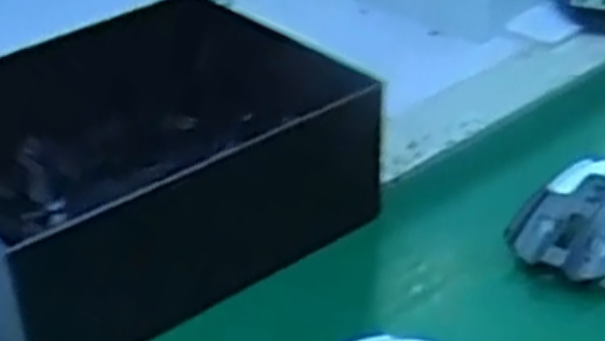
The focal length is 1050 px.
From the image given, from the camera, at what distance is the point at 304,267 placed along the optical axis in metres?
0.555

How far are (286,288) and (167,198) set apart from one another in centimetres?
9.2

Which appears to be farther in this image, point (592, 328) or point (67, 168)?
point (67, 168)

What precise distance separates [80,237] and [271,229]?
122mm

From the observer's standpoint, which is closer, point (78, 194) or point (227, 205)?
point (227, 205)

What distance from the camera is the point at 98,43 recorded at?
62.2 cm

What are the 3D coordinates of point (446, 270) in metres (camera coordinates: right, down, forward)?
(0.076, 0.053, 0.562)

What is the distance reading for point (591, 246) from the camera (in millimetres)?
554

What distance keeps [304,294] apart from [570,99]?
0.282 meters

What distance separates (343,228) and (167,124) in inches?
5.68

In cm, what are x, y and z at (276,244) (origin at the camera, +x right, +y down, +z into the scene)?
(-1.4, 4.0, 56.6)

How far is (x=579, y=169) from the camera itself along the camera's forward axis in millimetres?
583

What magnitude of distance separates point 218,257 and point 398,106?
350 mm

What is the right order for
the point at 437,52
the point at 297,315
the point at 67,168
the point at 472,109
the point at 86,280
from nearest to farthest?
the point at 86,280 → the point at 297,315 → the point at 67,168 → the point at 472,109 → the point at 437,52

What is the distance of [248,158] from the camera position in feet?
1.668

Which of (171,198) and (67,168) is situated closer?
(171,198)

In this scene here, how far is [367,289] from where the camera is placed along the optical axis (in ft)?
1.831

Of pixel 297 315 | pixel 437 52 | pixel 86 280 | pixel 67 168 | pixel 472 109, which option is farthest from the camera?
pixel 437 52

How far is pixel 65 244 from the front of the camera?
0.466m

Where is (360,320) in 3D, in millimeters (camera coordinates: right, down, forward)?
(31, 79, 557)

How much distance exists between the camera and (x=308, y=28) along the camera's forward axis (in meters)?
0.918

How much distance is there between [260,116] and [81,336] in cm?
20.5

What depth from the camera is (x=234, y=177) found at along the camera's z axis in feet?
1.688
